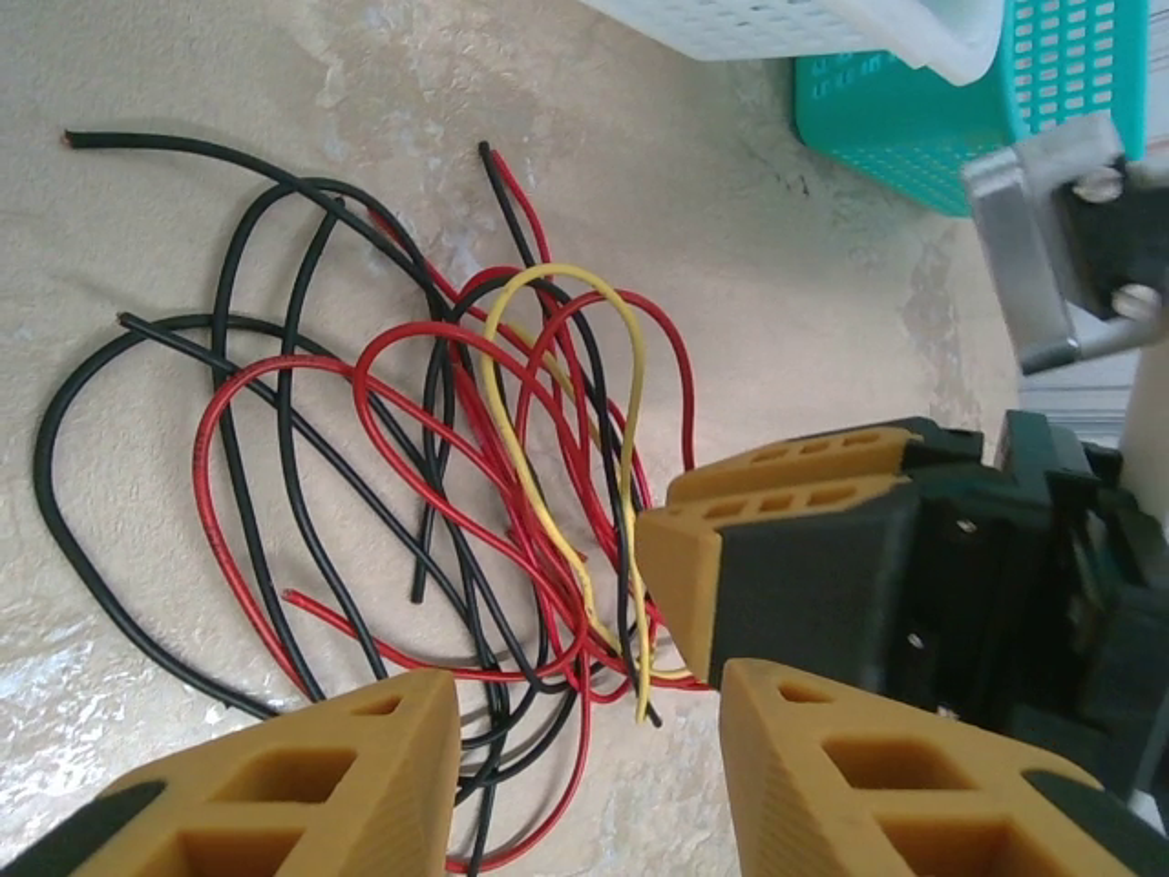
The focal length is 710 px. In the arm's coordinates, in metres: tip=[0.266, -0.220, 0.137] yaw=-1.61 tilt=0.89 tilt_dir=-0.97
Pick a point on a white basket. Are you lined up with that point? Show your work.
White basket: at (943, 35)
Spot straight below the gripper: (254, 579)
Error right in the image ≈ 0.157 m
Error up in the image ≈ 0.157 m
Image right, in the arm's axes = (cos(yaw), sin(yaw)) = (cos(-1.61), sin(-1.61)) = (-0.039, -0.999)
Image up, in the arm's axes = (-sin(yaw), cos(yaw)) = (0.999, -0.039)
Move = error right × image right + error up × image up = 0.157 × (-0.039, -0.999) + 0.157 × (0.999, -0.039) = (0.151, -0.163) m
Target = tip + move = (0.266, -0.220) + (0.151, -0.163) = (0.417, -0.383) m
Distance to move = √(0.151² + (-0.163)²) = 0.222 m
Lined up (within 0.02 m)? 0.222 ≥ 0.02, so no
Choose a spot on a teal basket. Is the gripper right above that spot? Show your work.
Teal basket: at (903, 126)
Spot straight below the gripper: (254, 579)
Error right in the image ≈ 0.242 m
Error up in the image ≈ 0.173 m
Image right, in the arm's axes = (cos(yaw), sin(yaw)) = (cos(-1.61), sin(-1.61)) = (-0.039, -0.999)
Image up, in the arm's axes = (-sin(yaw), cos(yaw)) = (0.999, -0.039)
Move = error right × image right + error up × image up = 0.242 × (-0.039, -0.999) + 0.173 × (0.999, -0.039) = (0.163, -0.249) m
Target = tip + move = (0.266, -0.220) + (0.163, -0.249) = (0.429, -0.469) m
Distance to move = √(0.163² + (-0.249)²) = 0.298 m
Lined up (within 0.02 m)? 0.298 ≥ 0.02, so no
